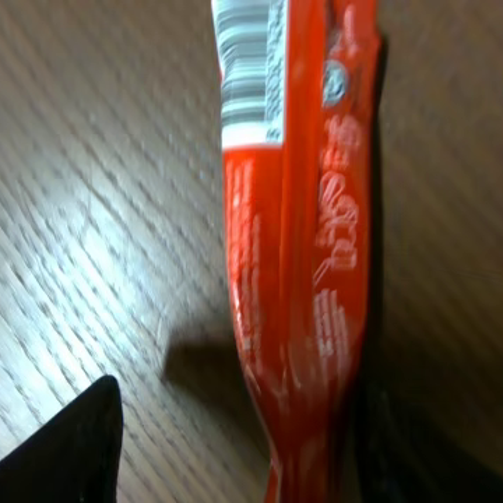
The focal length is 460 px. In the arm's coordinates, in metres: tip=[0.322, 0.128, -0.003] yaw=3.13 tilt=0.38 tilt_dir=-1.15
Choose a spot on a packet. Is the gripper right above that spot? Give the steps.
Packet: at (296, 44)
Spot straight below the gripper: (236, 395)
Offset right in the image ≈ 0.013 m
Offset up in the image ≈ 0.073 m
Image right, in the arm's axes = (cos(yaw), sin(yaw)) = (cos(3.13), sin(3.13)) = (-1.000, 0.012)
Image up, in the arm's axes = (-sin(yaw), cos(yaw)) = (-0.012, -1.000)
Move = offset right × image right + offset up × image up = 0.013 × (-1.000, 0.012) + 0.073 × (-0.012, -1.000) = (-0.014, -0.073) m
New position = tip + move = (0.322, 0.128) + (-0.014, -0.073) = (0.308, 0.055) m
Length of the move = √((-0.014)² + (-0.073)²) = 0.074 m
Lined up (within 0.02 m)? 0.074 ≥ 0.02, so no
